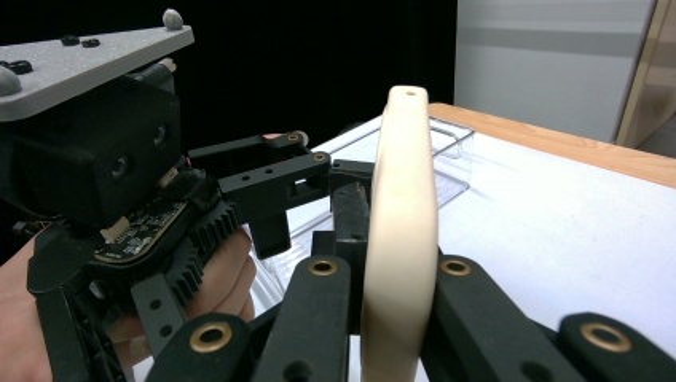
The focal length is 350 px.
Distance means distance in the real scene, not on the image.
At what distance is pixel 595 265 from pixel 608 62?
1261 mm

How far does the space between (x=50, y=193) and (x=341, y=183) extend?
97 mm

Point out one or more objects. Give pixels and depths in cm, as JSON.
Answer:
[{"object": "case", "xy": [404, 231], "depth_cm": 6.7}]

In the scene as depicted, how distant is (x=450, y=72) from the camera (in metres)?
1.508

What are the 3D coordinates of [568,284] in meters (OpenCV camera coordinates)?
(0.190, 0.077, 0.283)

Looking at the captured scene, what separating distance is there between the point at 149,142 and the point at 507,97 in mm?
1705

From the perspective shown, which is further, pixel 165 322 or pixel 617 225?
pixel 617 225

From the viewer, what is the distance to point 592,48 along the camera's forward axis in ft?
3.981

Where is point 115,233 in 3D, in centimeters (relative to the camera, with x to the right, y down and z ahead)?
(-7.3, 1.4, 11.3)

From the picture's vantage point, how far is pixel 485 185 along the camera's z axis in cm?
41.0

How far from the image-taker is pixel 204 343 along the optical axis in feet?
0.176

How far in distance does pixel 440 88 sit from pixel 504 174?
125.6 cm

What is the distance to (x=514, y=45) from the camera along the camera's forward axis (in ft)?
4.687

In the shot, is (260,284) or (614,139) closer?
(260,284)

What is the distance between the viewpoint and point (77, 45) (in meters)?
0.101

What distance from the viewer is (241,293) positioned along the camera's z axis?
15.6 centimetres

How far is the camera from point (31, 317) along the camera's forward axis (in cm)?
10.5

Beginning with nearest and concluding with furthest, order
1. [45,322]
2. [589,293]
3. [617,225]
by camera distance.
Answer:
1. [45,322]
2. [589,293]
3. [617,225]
